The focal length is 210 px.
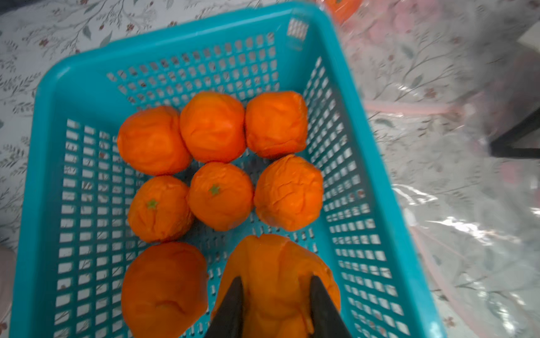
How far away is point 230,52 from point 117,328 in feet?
0.87

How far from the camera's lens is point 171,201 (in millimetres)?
206

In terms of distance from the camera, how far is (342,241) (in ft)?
0.66

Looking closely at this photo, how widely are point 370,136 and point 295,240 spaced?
13.7 cm

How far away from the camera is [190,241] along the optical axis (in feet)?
0.79

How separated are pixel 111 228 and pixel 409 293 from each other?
10.03 inches

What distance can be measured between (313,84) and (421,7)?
0.24 meters

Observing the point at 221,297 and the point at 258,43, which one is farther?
the point at 258,43

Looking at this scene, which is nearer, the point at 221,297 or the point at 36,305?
the point at 221,297

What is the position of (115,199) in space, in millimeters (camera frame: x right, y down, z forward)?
(-160, 30, 221)

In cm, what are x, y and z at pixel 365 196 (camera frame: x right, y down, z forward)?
(7.0, 1.9, 15.2)

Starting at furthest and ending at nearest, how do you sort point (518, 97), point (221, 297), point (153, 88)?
point (518, 97)
point (153, 88)
point (221, 297)

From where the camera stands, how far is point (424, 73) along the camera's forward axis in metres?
0.27

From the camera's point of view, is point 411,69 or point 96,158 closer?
point 96,158

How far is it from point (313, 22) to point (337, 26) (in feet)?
0.51

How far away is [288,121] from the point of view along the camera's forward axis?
201 millimetres

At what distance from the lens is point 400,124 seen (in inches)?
10.09

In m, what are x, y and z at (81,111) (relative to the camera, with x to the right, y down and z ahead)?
(-0.174, -0.050, 0.198)

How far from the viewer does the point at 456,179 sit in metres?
0.23

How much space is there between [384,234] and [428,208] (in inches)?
5.40

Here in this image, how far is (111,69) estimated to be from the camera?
193 mm

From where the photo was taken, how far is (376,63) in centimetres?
28.1

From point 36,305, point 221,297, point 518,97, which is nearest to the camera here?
point 221,297
